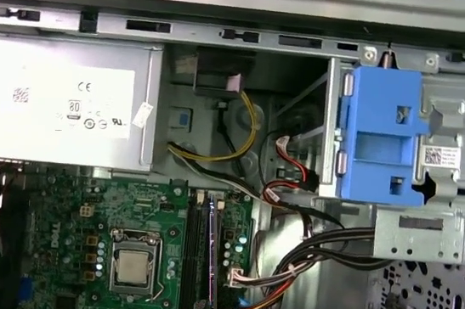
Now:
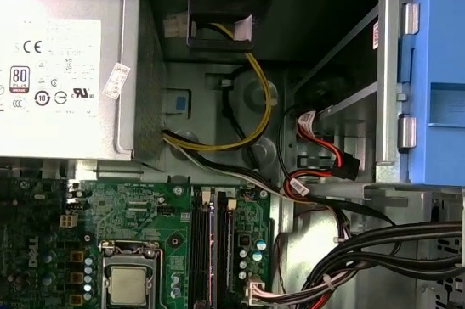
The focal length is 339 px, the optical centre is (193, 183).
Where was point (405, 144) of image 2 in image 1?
[339, 171]
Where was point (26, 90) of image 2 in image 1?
[78, 117]
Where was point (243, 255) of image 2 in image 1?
[227, 246]
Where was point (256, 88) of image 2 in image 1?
[246, 111]
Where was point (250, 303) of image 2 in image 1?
[231, 285]
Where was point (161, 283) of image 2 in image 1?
[160, 266]
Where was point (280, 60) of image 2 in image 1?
[267, 90]
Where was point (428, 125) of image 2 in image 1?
[353, 159]
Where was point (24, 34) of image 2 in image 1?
[79, 77]
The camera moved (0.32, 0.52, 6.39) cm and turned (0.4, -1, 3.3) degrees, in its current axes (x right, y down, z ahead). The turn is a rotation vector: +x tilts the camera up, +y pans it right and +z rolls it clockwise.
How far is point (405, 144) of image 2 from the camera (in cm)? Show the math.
In image 1: (339, 171)
Lens distortion: small
With the camera's turn undone = (339, 171) rotated by (-0.4, 1, -3.3) degrees = (345, 165)
Parallax in x = 345 - 405 = -60 px
Pixels from centre = 345 - 193 = 152 px
Depth = (focal length * move right - pixels from centre * move ahead) / parallax = (339 * 0.32 - 152 * 6.39) / (-60) = (108.48 - 971.28) / (-60) = -862.8 / (-60) = 14.4 cm
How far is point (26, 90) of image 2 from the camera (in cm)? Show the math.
In image 1: (78, 117)
Lens distortion: small
With the camera's turn undone = (78, 117) rotated by (-0.4, 1, -3.3) degrees = (81, 126)
Parallax in x = 81 - 26 = 55 px
Pixels from centre = 81 - 193 = -112 px
Depth = (focal length * move right - pixels from centre * move ahead) / parallax = (339 * 0.32 - (-112) * 6.39) / 55 = (108.48 - (-715.68)) / 55 = 824.16 / 55 = 15.0 cm
